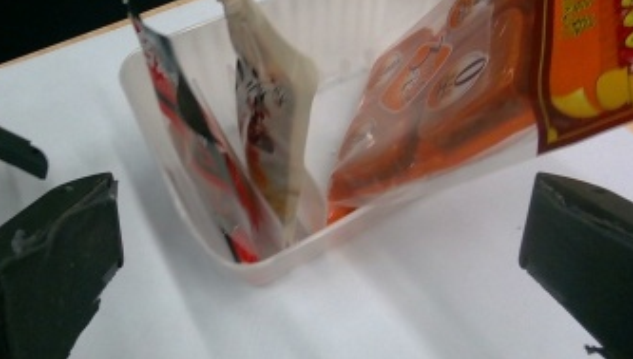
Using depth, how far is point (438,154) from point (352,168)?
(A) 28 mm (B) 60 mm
(B)
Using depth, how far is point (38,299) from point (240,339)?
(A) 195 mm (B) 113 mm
(A)
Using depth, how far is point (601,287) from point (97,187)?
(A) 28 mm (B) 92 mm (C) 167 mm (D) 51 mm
(B)
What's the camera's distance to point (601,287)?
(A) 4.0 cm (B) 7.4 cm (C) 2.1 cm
(B)
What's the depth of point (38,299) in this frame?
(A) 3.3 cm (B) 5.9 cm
(B)
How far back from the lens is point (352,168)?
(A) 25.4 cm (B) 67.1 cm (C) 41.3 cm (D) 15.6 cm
(A)
